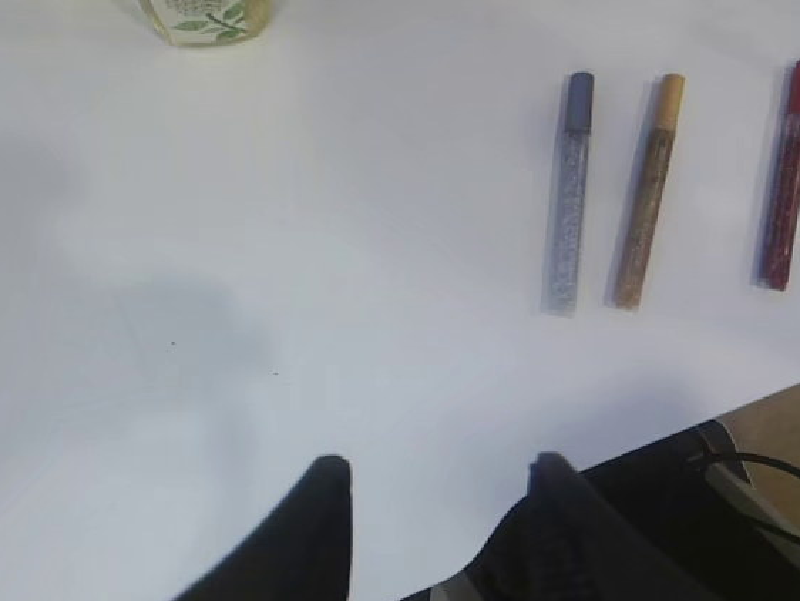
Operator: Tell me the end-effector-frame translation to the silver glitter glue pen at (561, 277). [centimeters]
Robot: It's 6.6 cm to the right, 3.8 cm down and 25.0 cm forward.
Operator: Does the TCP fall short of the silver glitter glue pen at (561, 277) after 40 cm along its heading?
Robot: no
